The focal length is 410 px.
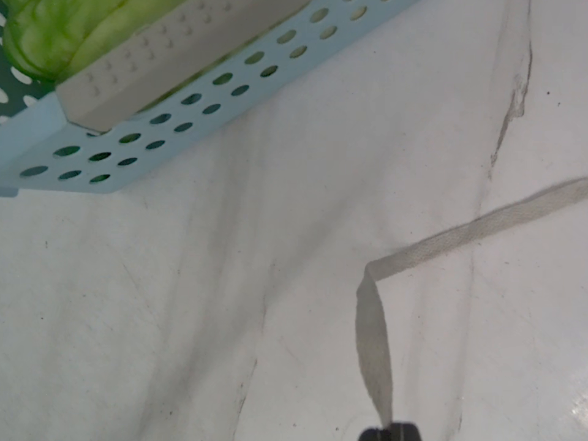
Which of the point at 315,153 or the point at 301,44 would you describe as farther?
the point at 315,153

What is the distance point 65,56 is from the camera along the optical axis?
0.186m

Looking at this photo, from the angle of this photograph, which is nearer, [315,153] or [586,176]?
[586,176]

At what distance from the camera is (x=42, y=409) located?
24.3 cm

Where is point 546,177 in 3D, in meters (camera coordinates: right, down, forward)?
(0.109, -0.017, 0.159)

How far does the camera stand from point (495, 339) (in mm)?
165

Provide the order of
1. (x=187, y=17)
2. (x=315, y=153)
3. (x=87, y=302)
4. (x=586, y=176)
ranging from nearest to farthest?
(x=187, y=17) → (x=586, y=176) → (x=315, y=153) → (x=87, y=302)

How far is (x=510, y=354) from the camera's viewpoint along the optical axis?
0.162m

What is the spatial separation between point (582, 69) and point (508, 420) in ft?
0.480

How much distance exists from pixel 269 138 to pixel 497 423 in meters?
0.159

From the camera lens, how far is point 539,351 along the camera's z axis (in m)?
0.158

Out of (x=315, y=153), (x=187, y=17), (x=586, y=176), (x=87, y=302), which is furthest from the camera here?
(x=87, y=302)

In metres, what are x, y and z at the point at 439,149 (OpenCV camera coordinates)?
(0.066, -0.030, 0.176)

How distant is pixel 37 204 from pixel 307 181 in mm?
145

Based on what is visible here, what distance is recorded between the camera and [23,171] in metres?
0.175

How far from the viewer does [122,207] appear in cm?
23.2

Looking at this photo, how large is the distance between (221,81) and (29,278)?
152 mm

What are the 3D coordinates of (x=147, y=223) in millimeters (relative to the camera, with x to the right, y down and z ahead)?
(-69, 1, 226)

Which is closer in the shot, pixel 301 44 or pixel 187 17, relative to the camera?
pixel 187 17

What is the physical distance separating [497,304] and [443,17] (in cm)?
12.3

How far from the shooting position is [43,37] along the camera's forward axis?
18.5 cm

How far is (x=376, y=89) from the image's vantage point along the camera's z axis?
0.613 ft

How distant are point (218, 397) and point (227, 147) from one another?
11.2 centimetres
